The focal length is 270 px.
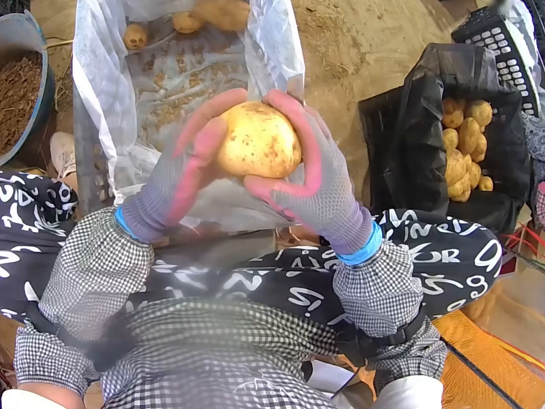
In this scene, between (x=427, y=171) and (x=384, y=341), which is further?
(x=427, y=171)

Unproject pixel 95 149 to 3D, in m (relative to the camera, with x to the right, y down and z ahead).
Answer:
(-0.269, -0.082, 0.350)

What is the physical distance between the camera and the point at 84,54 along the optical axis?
0.29 meters

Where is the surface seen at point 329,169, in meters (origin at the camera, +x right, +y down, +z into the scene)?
(0.054, -0.032, 0.255)

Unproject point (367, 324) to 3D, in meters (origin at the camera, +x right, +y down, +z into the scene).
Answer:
(0.125, 0.150, 0.307)

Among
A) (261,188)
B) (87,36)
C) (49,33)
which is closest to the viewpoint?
(261,188)

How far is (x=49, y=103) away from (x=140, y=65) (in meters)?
0.27

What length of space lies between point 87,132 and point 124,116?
0.16 metres

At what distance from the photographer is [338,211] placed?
0.27 metres

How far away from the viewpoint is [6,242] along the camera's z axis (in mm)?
183

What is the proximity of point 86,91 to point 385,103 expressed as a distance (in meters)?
0.64

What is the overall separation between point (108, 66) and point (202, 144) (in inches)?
11.72

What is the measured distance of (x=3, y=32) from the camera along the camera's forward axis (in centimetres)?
33.0

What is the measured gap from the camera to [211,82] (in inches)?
22.93

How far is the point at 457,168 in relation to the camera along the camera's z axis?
0.53 metres

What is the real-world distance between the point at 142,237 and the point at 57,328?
15.4 cm

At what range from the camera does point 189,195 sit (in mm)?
241

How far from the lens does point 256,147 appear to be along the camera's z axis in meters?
0.23

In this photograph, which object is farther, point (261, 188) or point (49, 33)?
point (49, 33)

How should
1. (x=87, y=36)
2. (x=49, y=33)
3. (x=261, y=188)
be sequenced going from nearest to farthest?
(x=261, y=188) < (x=87, y=36) < (x=49, y=33)

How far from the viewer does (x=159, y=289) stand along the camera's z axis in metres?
0.34

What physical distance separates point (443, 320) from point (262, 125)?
59.4 cm
